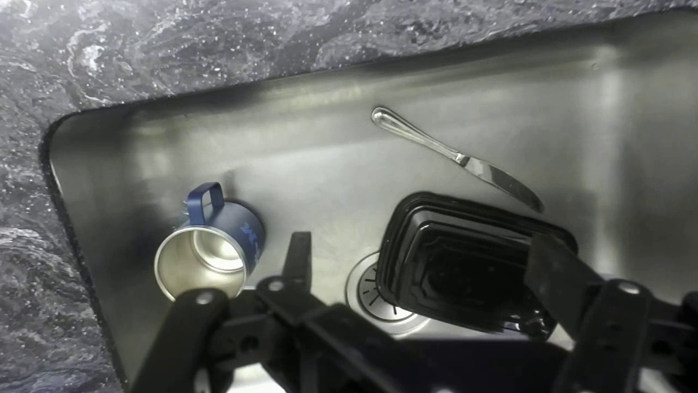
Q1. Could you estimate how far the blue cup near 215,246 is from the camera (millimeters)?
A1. That's 472mm.

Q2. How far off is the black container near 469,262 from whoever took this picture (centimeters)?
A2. Depth: 42.7cm.

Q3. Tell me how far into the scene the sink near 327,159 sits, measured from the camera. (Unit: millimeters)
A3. Looks like 450mm.

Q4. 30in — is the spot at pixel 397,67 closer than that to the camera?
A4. Yes

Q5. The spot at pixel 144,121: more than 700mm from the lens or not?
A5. No

